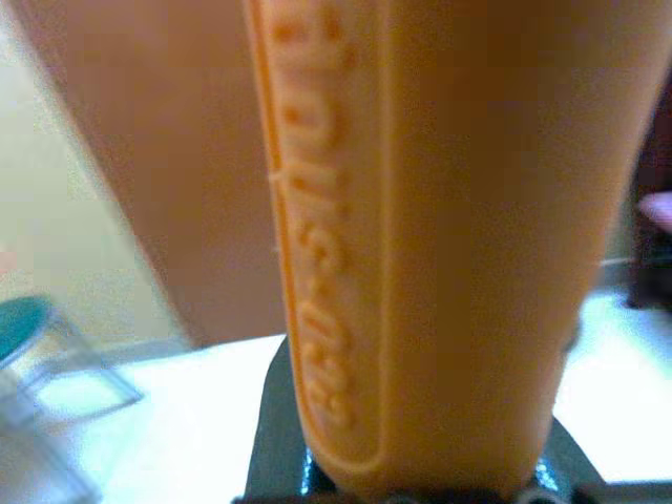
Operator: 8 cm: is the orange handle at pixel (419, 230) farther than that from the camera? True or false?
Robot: False.
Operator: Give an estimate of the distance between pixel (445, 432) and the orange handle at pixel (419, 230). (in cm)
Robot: They're about 3.1 cm apart.
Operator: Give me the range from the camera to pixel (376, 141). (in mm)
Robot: The depth is 49 mm.
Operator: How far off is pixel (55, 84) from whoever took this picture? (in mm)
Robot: The camera is 935 mm from pixel (55, 84).
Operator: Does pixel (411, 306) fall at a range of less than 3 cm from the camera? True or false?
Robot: False.
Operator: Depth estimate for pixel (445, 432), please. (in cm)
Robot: Close to 6.2 cm.
